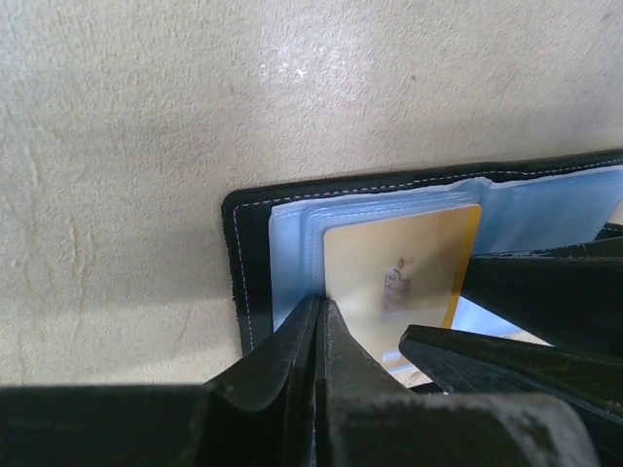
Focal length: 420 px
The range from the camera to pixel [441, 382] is 5.4 in.
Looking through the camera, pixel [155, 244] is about 4.9 in away.
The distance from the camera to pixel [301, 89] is 4.1 in.
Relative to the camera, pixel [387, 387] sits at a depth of 2.9 in.
